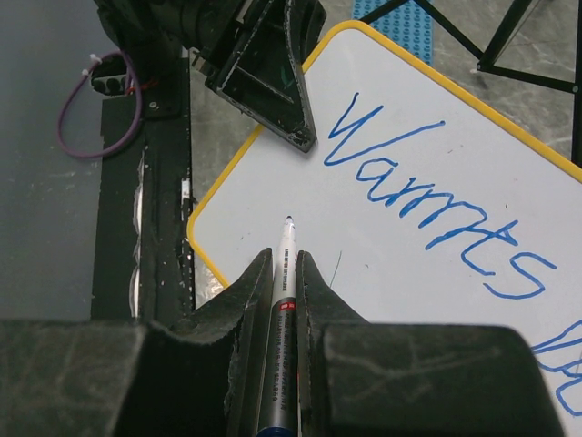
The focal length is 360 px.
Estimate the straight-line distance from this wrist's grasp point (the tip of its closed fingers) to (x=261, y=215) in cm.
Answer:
12.5

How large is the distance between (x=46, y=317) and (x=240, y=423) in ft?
1.432

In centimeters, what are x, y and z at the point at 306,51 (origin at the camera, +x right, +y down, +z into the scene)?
(0.6, -12.4, 26.7)

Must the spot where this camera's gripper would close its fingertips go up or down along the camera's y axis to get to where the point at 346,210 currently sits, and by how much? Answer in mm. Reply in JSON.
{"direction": "up", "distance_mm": 22}

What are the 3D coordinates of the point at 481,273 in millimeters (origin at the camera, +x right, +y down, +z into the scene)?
(108, 33, 208)

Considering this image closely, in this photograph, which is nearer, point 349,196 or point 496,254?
point 496,254

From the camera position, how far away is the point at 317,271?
0.402 ft

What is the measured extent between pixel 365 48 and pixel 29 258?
452 millimetres

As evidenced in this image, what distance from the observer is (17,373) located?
3.1 centimetres

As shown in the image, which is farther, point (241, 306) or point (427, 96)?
point (427, 96)

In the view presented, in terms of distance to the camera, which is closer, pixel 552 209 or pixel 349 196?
pixel 552 209

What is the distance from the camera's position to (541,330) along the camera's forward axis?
194 mm

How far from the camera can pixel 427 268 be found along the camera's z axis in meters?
0.220

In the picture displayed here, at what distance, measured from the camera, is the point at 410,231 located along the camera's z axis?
0.226 m

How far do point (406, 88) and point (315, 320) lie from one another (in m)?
0.197

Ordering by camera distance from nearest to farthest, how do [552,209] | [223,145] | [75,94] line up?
1. [552,209]
2. [223,145]
3. [75,94]

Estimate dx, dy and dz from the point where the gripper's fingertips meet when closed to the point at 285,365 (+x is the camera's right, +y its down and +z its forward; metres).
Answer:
(0.002, 0.021, -0.054)

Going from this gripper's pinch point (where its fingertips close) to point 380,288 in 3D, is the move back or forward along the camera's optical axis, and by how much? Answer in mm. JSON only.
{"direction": "forward", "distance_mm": 80}

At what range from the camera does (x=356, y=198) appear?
9.53 inches

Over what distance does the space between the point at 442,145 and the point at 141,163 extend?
0.399m

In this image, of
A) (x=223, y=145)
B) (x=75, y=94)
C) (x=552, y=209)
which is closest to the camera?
(x=552, y=209)

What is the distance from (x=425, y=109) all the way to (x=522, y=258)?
10.6cm

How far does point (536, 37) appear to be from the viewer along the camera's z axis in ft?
1.867

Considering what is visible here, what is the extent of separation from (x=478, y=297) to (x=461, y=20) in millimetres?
558

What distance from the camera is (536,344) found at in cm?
19.4

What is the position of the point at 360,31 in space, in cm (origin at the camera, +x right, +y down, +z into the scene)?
(4.4, -12.9, 24.7)

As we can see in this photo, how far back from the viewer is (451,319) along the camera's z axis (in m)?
0.211
